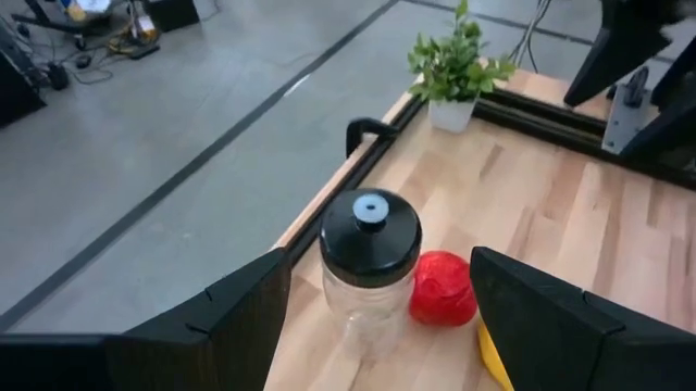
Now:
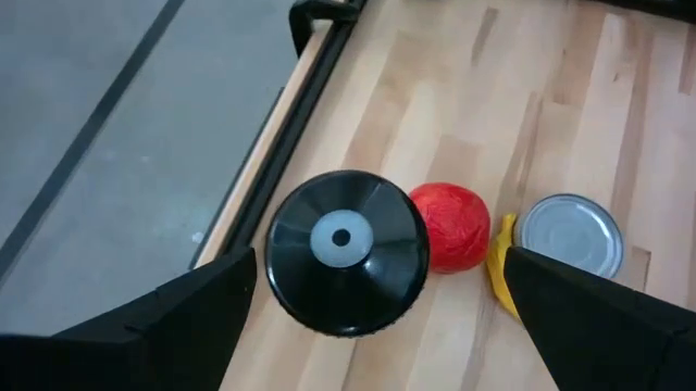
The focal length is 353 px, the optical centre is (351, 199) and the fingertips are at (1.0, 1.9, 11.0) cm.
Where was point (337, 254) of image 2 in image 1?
[367, 214]
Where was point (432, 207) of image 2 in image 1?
[433, 264]
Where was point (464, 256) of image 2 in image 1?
[456, 307]
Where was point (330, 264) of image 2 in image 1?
[361, 218]
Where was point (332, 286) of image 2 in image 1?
[359, 244]
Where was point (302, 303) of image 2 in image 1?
[339, 247]
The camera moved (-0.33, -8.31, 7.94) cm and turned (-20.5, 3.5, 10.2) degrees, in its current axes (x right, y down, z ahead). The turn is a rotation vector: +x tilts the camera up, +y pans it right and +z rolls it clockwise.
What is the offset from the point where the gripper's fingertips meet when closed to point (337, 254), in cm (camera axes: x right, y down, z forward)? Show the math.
In image 1: (367, 214)
Lens distortion: small
Corrected for the turn = (367, 214) rotated by (20.5, -3.5, -10.2) degrees = (336, 83)
Parallax in y = 83 - 254 = -171 px
Pixels from centre = 83 - 199 = -116 px
Depth = (focal length * move down - pixels from centre * move ahead) / parallax = (353 * (-8.31) - (-116) * 7.94) / (-171) = (-2933.43 - (-921.04)) / (-171) = -2012.39 / (-171) = 11.8 cm
Right of the camera = (x - centre x) * depth / focal length = (337 - 351) * 11.8 / 353 = -0.5 cm
Down from the camera = (y - centre y) * depth / focal length = (254 - 199) * 11.8 / 353 = 1.8 cm
Offset = (right, down, depth) - fingertips = (-0.5, 1.8, 11.8) - (1.0, 1.9, 11.0) = (-1.5, -0.1, 0.8) cm
Would closing now pinch that exact spot? maybe
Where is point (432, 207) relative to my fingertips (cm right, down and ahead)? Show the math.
In image 1: (433, 264)
Lens distortion: small
Corrected for the turn = (433, 264) rotated by (20.5, -3.5, -10.2) degrees = (410, 123)
Parallax in y = 123 - 207 = -84 px
Pixels from centre = 123 - 199 = -76 px
Depth = (focal length * move down - pixels from centre * move ahead) / parallax = (353 * (-8.31) - (-76) * 7.94) / (-84) = (-2933.43 - (-603.44)) / (-84) = -2329.99 / (-84) = 27.7 cm
Right of the camera = (x - centre x) * depth / focal length = (432 - 351) * 27.7 / 353 = 6.4 cm
Down from the camera = (y - centre y) * depth / focal length = (207 - 199) * 27.7 / 353 = 0.6 cm
Offset = (right, down, depth) - fingertips = (6.4, 0.6, 27.7) - (1.0, 1.9, 11.0) = (5.4, -1.3, 16.7) cm
Would closing now pinch that exact spot? no
